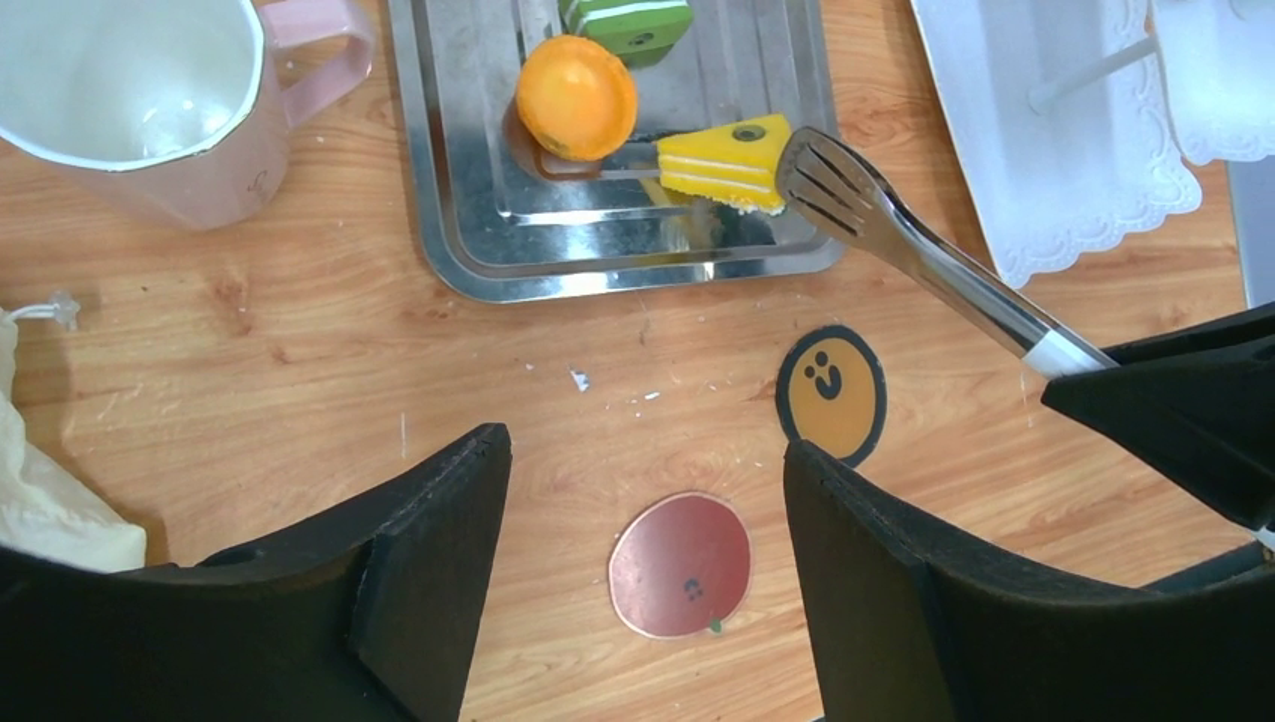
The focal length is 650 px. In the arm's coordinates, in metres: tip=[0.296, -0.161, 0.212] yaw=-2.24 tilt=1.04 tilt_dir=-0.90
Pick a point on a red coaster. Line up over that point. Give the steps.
Red coaster: pixel (683, 548)
Going straight down, the gripper lands at: (511, 446)
Error right in the picture ≈ 0.100 m
Error up in the picture ≈ -0.055 m
Picture right, in the arm's axes = (cos(yaw), sin(yaw)) = (cos(-2.24), sin(-2.24)) = (-0.620, -0.784)
Picture up, in the arm's axes = (-sin(yaw), cos(yaw)) = (0.784, -0.620)
Move = error right × picture right + error up × picture up = 0.100 × (-0.620, -0.784) + (-0.055) × (0.784, -0.620) = (-0.105, -0.044) m
Goal = tip + move = (0.296, -0.161) + (-0.105, -0.044) = (0.191, -0.205) m
Length of the move = √((-0.105)² + (-0.044)²) = 0.114 m
Already lined up (within 0.02 m)? 0.114 ≥ 0.02, so no
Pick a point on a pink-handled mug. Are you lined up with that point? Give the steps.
Pink-handled mug: pixel (143, 98)
Going straight down, the gripper lands at: (511, 446)
Error right in the picture ≈ -0.165 m
Error up in the picture ≈ 0.142 m
Picture right, in the arm's axes = (cos(yaw), sin(yaw)) = (cos(-2.24), sin(-2.24)) = (-0.620, -0.784)
Picture up, in the arm's axes = (-sin(yaw), cos(yaw)) = (0.784, -0.620)
Move = error right × picture right + error up × picture up = -0.165 × (-0.620, -0.784) + 0.142 × (0.784, -0.620) = (0.214, 0.041) m
Goal = tip + move = (0.296, -0.161) + (0.214, 0.041) = (0.510, -0.120) m
Length of the move = √(0.214² + 0.041²) = 0.218 m
Lined up (within 0.02 m)? 0.218 ≥ 0.02, so no
